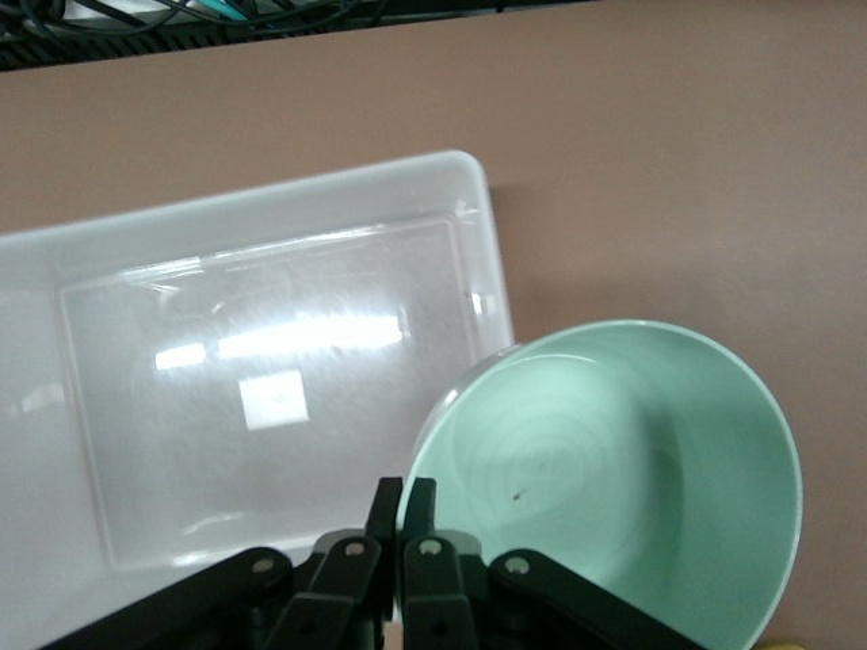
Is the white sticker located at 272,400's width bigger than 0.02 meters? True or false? true
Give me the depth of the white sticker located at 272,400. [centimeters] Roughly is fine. 37 centimeters
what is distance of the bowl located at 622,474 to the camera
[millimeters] 192 millimeters
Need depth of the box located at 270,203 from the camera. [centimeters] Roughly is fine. 29 centimeters
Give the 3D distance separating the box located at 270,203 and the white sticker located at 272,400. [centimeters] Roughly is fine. 15 centimeters
